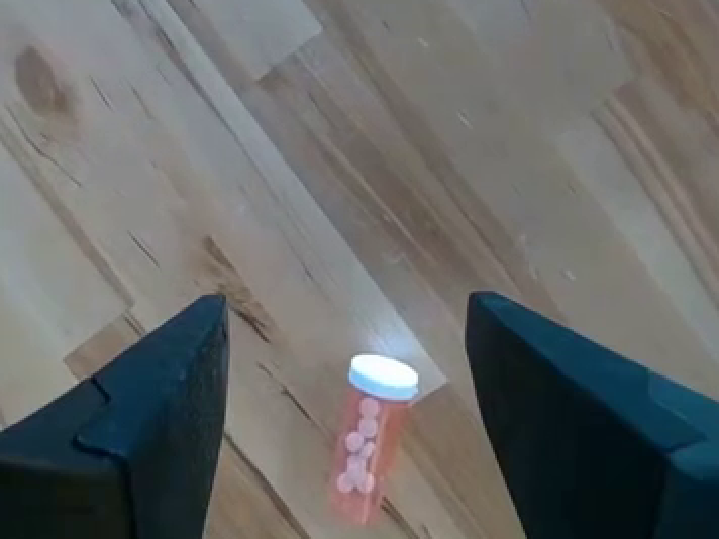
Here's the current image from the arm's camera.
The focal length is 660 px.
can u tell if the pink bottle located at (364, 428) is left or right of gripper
right
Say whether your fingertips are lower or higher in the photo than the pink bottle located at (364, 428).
higher
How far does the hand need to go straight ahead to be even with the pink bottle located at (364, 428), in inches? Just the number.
5
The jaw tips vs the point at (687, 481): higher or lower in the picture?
higher
